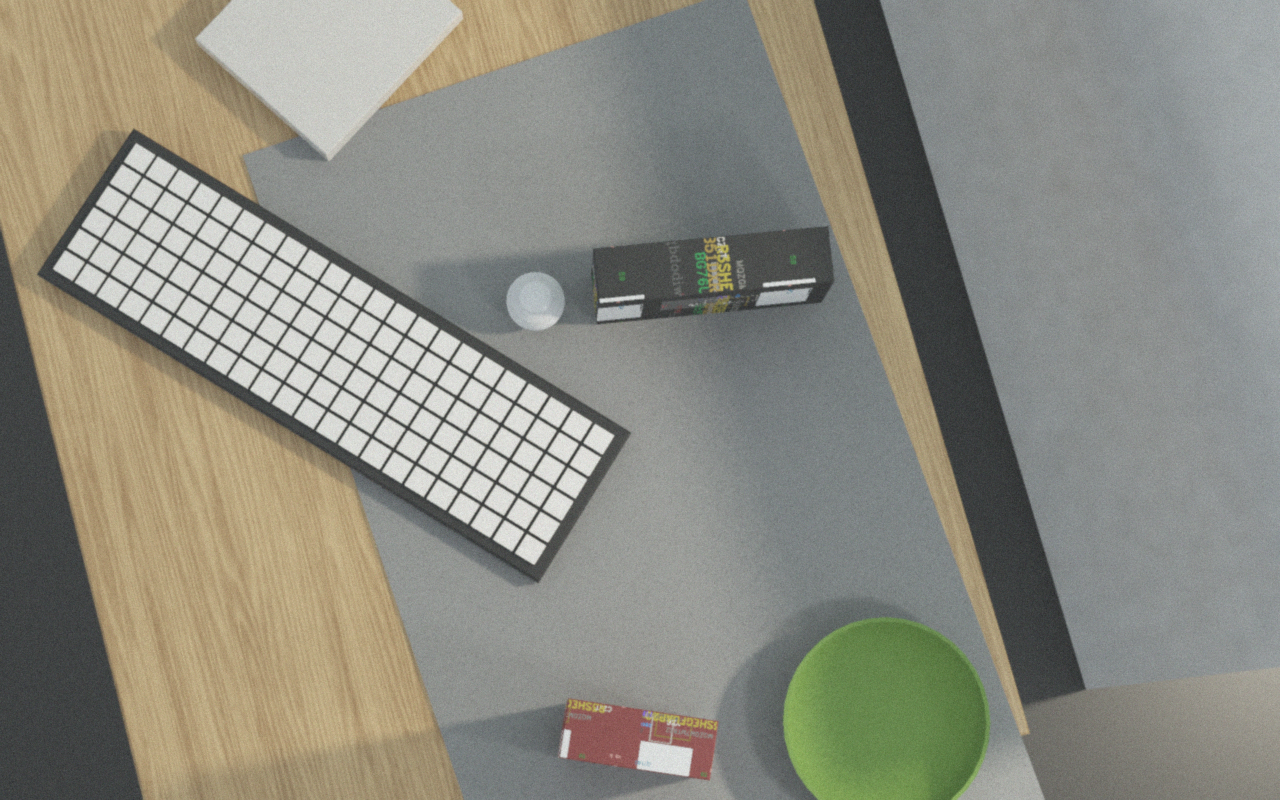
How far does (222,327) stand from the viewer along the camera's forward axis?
1.845 m

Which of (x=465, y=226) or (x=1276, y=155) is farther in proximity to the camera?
(x=465, y=226)

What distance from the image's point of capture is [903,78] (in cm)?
281.1

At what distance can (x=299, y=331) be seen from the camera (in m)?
1.850

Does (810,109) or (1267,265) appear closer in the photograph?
(1267,265)

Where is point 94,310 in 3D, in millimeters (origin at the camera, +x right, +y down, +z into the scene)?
(-403, -66, 1856)

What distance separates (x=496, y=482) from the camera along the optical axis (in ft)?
6.036

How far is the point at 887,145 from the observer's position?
9.185ft

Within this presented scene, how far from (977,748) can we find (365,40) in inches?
27.12

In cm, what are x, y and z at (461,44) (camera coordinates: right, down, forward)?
(-13.5, -26.9, 190.1)

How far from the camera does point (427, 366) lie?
1.847m

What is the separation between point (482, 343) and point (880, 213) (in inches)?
40.29

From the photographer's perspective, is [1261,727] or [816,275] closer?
[816,275]

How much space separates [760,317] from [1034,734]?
99.6 cm

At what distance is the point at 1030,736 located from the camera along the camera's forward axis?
271.5 centimetres

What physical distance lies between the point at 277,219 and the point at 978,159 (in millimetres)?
937

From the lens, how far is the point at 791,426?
186.8cm
